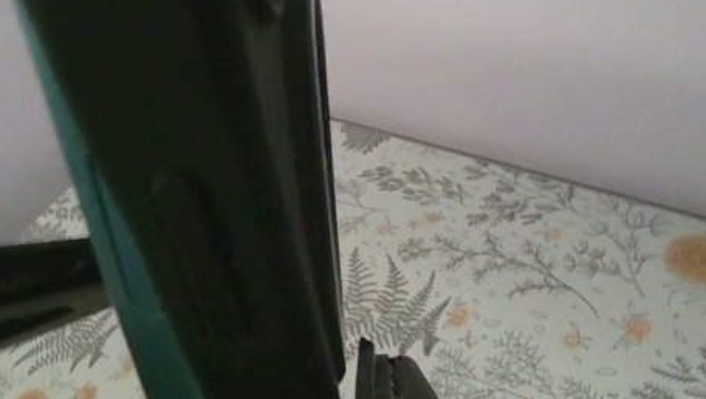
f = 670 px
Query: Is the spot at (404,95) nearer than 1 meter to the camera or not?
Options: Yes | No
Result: Yes
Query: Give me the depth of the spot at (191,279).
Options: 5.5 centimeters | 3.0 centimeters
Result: 5.5 centimeters
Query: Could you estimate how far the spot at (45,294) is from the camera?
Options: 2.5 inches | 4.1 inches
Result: 4.1 inches
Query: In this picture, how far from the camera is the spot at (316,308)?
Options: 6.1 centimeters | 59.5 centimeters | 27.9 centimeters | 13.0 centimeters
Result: 6.1 centimeters
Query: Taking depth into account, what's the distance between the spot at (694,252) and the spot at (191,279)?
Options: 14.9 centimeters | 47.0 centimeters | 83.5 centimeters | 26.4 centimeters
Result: 47.0 centimeters
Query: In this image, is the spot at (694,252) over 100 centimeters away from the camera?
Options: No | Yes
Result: No
